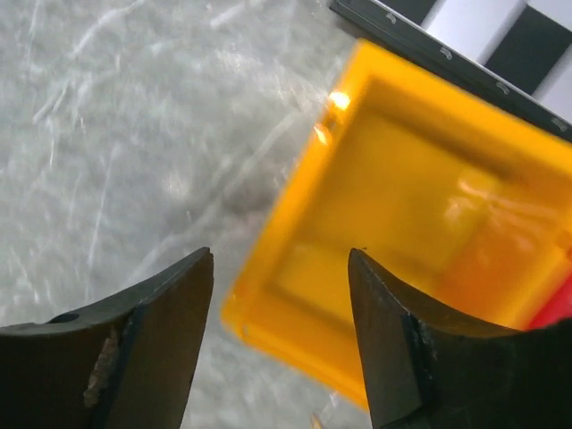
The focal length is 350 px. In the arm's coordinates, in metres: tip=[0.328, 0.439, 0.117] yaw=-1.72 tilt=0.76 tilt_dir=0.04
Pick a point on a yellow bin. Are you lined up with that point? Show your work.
Yellow bin: at (416, 174)
Spot straight below the gripper: (309, 222)
Offset right in the picture ≈ 0.068 m
Offset up in the picture ≈ 0.032 m
Picture right, in the arm's axes = (cos(yaw), sin(yaw)) = (cos(-1.72), sin(-1.72)) = (-0.149, -0.989)
Picture up, in the arm's axes = (-sin(yaw), cos(yaw)) = (0.989, -0.149)
Move = offset right * picture right + offset up * picture up = 0.068 * (-0.149, -0.989) + 0.032 * (0.989, -0.149) = (0.022, -0.072) m
Target = tip + move = (0.328, 0.439) + (0.022, -0.072) = (0.350, 0.367) m
Length of the move = sqrt(0.022^2 + (-0.072)^2) = 0.075 m
Lined up (within 0.02 m)? 0.075 >= 0.02, so no
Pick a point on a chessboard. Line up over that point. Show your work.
Chessboard: at (505, 49)
Spot straight below the gripper: (309, 222)
Offset right in the picture ≈ 0.108 m
Offset up in the picture ≈ 0.100 m
Picture right, in the arm's axes = (cos(yaw), sin(yaw)) = (cos(-1.72), sin(-1.72)) = (-0.149, -0.989)
Picture up, in the arm's axes = (-sin(yaw), cos(yaw)) = (0.989, -0.149)
Move = offset right * picture right + offset up * picture up = 0.108 * (-0.149, -0.989) + 0.100 * (0.989, -0.149) = (0.083, -0.122) m
Target = tip + move = (0.328, 0.439) + (0.083, -0.122) = (0.411, 0.317) m
Length of the move = sqrt(0.083^2 + (-0.122)^2) = 0.148 m
Lined up already (within 0.02 m)? 0.148 >= 0.02, so no
